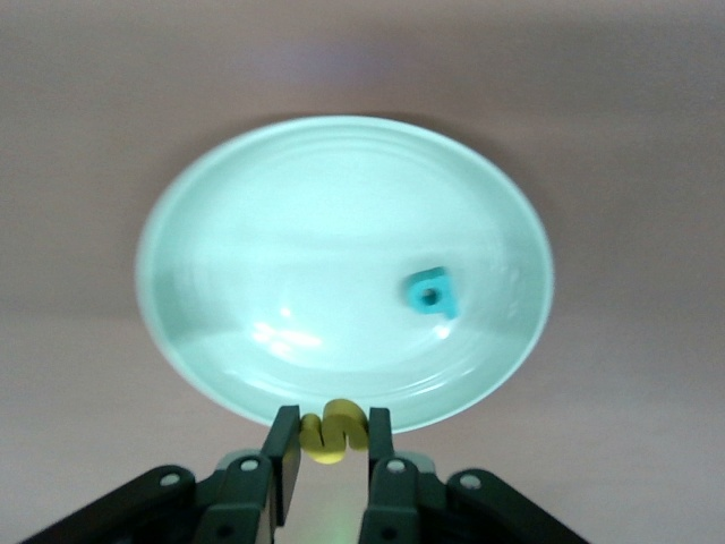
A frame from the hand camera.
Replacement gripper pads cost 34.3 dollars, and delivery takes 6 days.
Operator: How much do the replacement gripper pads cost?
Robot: 34.3 dollars
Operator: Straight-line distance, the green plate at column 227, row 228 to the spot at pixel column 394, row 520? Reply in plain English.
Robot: That's roughly 16.0 centimeters.
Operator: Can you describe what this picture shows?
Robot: A black two-fingered gripper holds a curvy yellow piece near the edge of a pale mint-green plate that has a small blue piece with a hole in it, all over a plain greyish surface.
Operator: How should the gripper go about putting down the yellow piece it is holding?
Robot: Lower it gently until it is just above the surface beneath it, then open the jaws slowly so it doesn't bounce or roll.
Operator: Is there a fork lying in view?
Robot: No, there isn't.
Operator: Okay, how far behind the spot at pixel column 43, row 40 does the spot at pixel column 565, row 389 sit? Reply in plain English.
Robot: The spot at pixel column 565, row 389 is 12.0 centimeters farther back.
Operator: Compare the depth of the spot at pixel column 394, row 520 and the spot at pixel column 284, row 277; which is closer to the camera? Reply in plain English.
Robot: The spot at pixel column 394, row 520, it seems.
